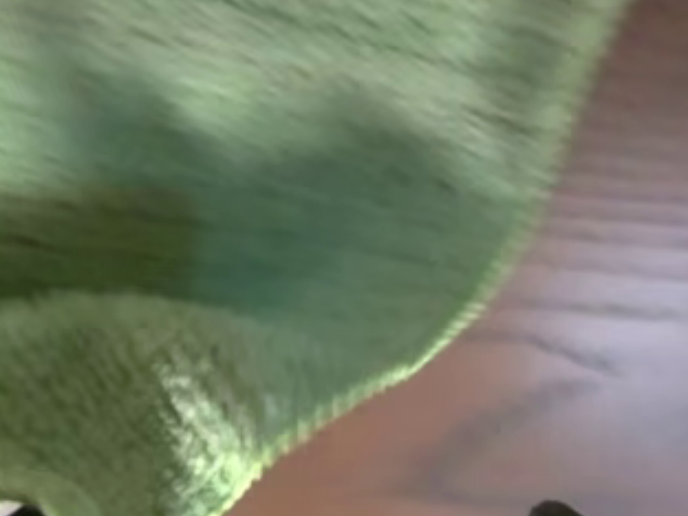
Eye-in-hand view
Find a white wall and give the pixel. no white wall visible
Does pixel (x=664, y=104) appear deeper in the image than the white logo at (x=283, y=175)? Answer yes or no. no white logo visible
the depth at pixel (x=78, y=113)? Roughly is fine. 11 centimeters
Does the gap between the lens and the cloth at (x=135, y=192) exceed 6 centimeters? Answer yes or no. yes
